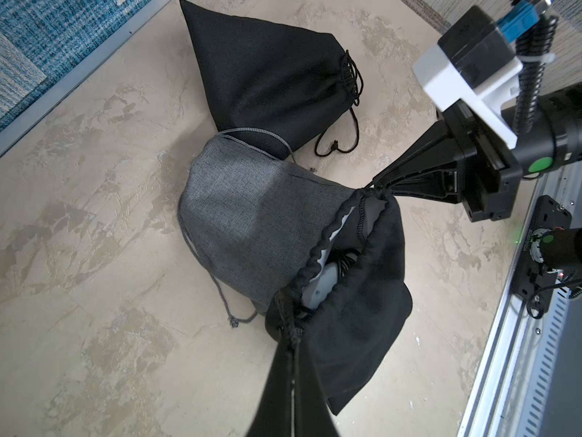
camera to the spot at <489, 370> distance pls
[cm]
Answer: 38.0 cm
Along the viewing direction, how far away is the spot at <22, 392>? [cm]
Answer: 27.3 cm
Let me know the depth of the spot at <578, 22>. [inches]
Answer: 15.7 in
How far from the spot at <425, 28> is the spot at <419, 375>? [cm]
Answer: 59.6 cm
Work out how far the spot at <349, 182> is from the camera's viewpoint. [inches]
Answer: 15.3 in
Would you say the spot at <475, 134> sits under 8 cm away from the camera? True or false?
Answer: false
